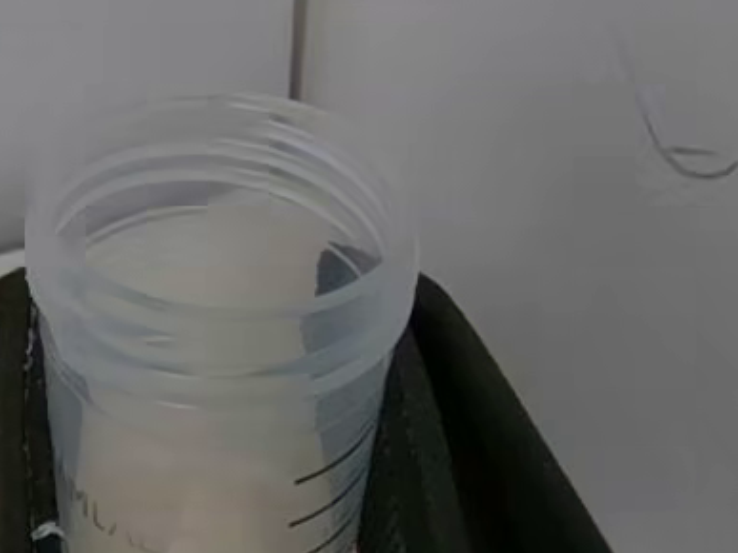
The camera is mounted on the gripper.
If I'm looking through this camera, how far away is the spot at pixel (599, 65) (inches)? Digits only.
8.6

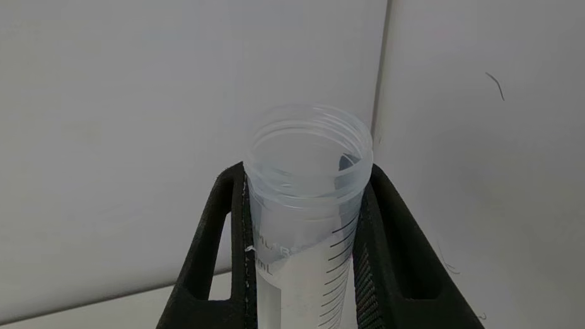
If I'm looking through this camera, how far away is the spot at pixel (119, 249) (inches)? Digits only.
14.7

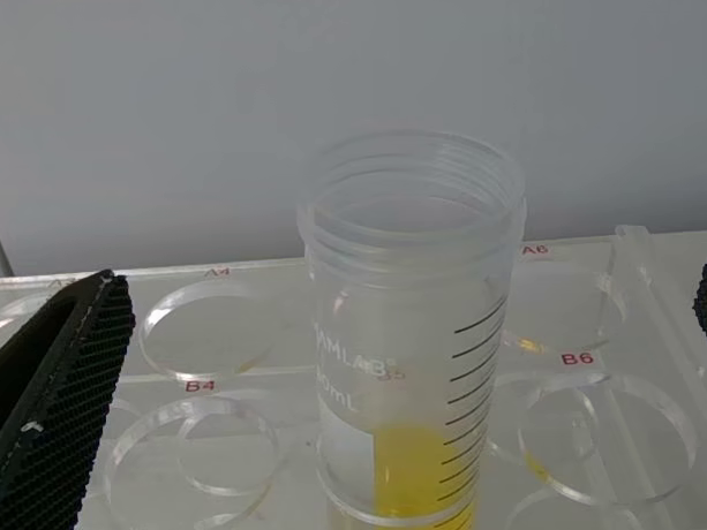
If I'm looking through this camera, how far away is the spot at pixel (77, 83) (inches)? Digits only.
10.5

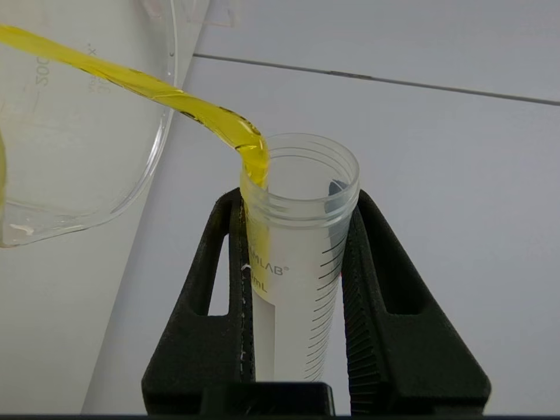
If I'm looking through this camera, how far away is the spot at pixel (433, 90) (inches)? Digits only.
15.7

